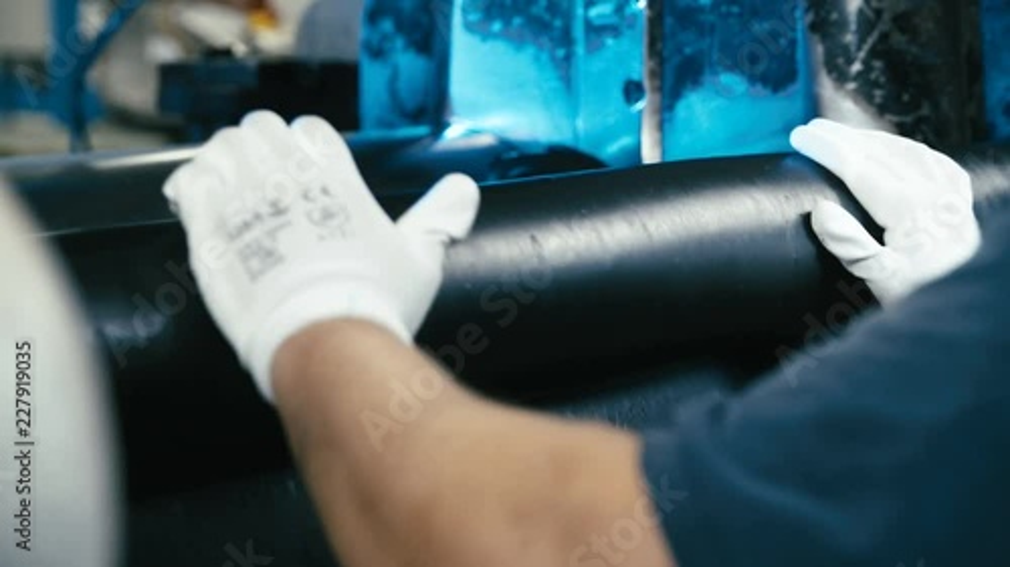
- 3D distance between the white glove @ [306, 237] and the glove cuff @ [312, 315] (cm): 4.8
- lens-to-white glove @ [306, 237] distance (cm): 80.5
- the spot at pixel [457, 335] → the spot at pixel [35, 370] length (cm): 23.9
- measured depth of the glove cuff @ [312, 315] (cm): 78.1
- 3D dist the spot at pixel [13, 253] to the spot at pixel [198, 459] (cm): 15.1
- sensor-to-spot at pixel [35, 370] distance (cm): 78.8
